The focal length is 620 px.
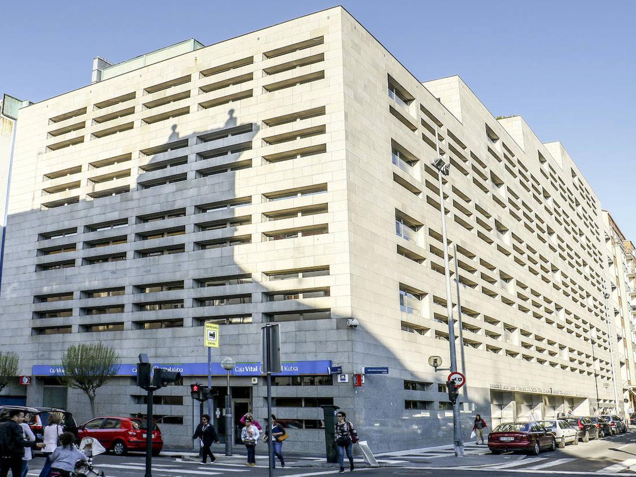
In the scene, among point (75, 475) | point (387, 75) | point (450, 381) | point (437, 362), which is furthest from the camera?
point (387, 75)

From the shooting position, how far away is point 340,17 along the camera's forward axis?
33325mm

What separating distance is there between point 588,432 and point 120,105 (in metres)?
35.1

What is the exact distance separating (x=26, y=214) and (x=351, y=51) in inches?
951

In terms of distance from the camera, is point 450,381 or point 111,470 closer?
point 111,470

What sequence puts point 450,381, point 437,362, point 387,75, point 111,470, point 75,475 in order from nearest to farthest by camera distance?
point 75,475 → point 111,470 → point 450,381 → point 437,362 → point 387,75

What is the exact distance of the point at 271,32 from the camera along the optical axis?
35.5m

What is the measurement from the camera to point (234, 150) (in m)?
35.4

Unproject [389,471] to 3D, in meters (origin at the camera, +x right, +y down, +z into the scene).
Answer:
(2.29, 7.41, 19.87)

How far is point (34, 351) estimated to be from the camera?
38248mm

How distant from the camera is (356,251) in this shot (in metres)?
30.3

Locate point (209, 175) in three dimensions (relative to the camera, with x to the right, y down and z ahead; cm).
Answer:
(-629, -366, 3594)

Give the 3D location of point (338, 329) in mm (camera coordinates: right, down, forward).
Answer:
(935, 4228, 28885)

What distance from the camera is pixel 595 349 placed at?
78.1 metres

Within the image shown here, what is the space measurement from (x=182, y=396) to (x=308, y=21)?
21290 mm

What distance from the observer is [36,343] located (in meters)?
38.3

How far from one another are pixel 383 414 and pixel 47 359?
21.0 meters

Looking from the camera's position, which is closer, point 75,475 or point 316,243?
point 75,475

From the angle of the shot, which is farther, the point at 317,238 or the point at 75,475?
the point at 317,238

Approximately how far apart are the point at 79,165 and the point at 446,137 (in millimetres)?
24945

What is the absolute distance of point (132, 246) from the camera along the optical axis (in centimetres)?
3631

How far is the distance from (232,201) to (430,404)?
1587 cm

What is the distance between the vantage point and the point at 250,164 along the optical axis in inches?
1357
